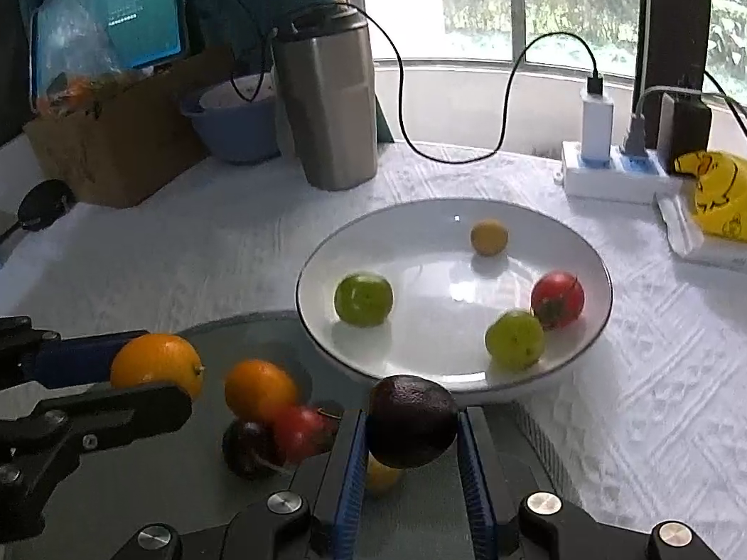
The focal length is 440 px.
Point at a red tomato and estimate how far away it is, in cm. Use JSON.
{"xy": [556, 300], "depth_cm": 21.8}
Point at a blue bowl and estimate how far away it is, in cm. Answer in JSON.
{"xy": [233, 122], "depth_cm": 40.9}
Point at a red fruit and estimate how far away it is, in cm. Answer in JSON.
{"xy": [301, 431], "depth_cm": 17.8}
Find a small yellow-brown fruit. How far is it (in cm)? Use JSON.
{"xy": [489, 237], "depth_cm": 28.4}
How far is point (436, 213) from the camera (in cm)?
30.9
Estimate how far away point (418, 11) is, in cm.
165.6
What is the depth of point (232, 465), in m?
0.175
